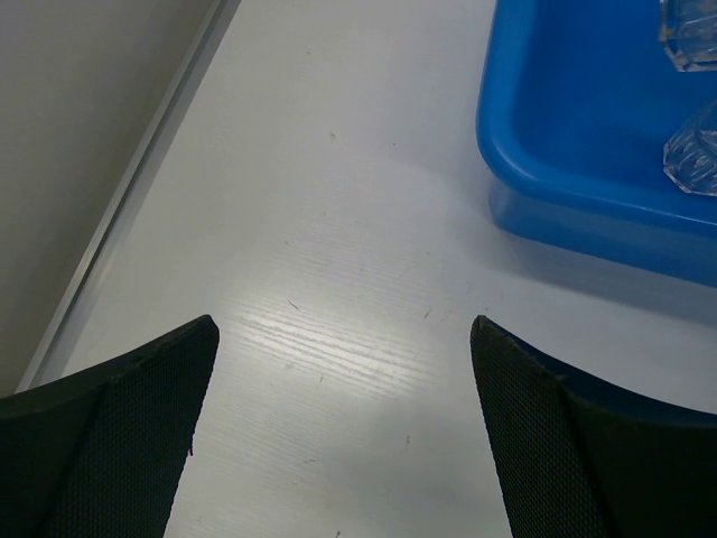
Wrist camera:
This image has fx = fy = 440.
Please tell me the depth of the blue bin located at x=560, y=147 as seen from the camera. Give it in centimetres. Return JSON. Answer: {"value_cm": 40.2}
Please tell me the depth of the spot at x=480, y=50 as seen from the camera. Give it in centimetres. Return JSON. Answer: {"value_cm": 44.0}
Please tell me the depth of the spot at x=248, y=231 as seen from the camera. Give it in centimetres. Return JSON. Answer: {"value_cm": 40.1}
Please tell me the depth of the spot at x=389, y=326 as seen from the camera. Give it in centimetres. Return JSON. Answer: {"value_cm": 36.9}
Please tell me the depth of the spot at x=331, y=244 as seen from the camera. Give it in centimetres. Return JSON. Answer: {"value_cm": 39.2}
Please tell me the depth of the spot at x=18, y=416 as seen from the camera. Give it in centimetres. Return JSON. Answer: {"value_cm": 6.7}
